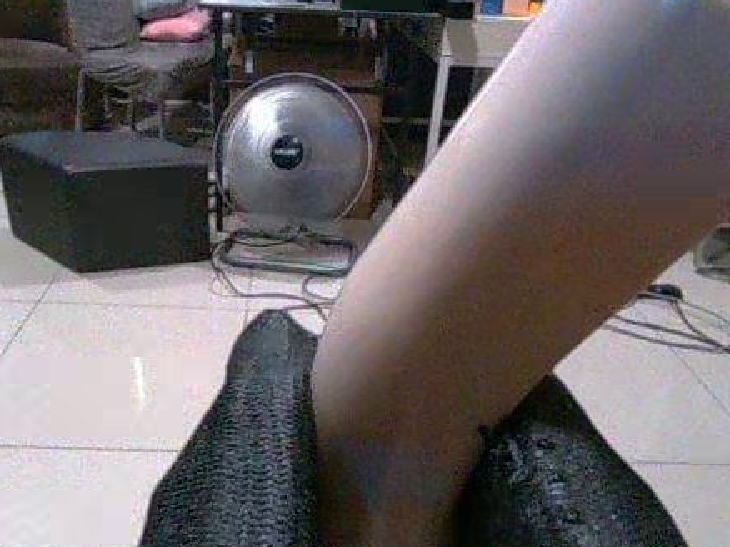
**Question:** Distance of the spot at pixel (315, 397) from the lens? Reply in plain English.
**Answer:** 3.0 inches from the camera.

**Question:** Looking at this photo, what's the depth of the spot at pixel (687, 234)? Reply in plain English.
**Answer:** Roughly 2.6 inches from the viewpoint.

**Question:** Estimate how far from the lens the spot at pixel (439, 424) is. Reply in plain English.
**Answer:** About 2.7 inches.

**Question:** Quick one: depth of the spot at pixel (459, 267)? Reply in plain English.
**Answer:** 2.5 inches from the camera.

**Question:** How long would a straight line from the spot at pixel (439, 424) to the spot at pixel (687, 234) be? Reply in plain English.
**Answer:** Around 1.2 inches.

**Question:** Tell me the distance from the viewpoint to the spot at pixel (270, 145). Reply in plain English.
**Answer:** Depth: 69.2 inches.

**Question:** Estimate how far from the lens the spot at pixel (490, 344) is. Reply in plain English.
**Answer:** Roughly 2.5 inches from the viewpoint.

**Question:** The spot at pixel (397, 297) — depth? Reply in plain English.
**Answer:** Its depth is about 2.6 inches.

